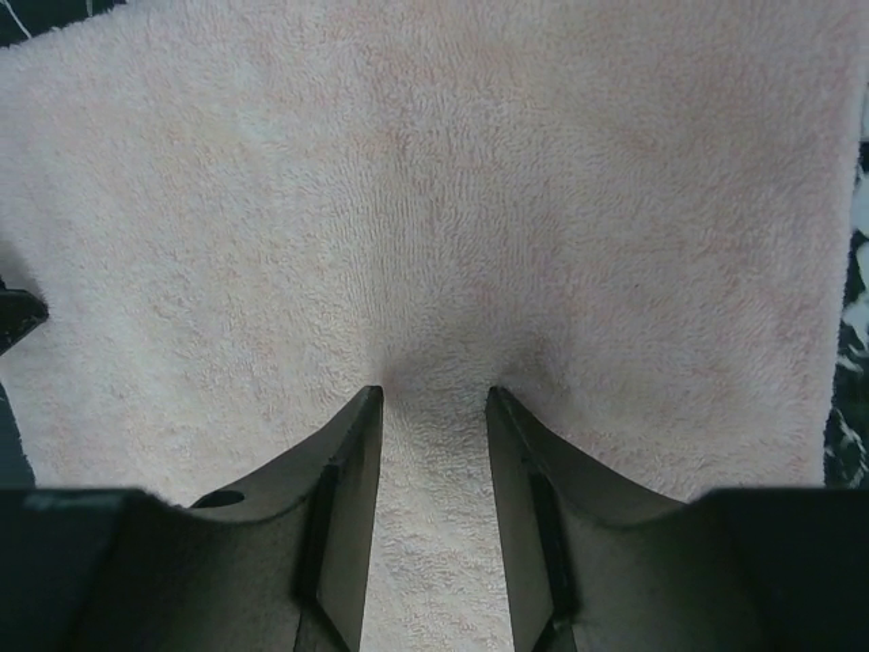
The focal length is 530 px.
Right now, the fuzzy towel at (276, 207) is 3.0 in from the gripper tips.
